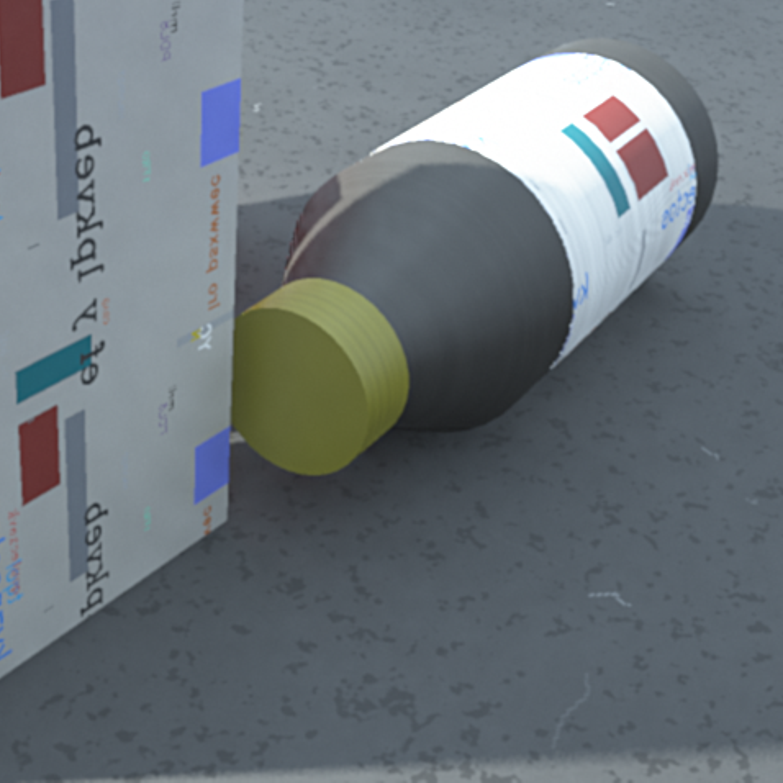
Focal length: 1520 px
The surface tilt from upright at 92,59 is 0 deg.
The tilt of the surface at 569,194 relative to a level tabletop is 43 deg.
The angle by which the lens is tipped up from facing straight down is 59 deg.
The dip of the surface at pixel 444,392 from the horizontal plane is 76 deg.
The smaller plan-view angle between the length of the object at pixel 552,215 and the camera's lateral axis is 60 deg.
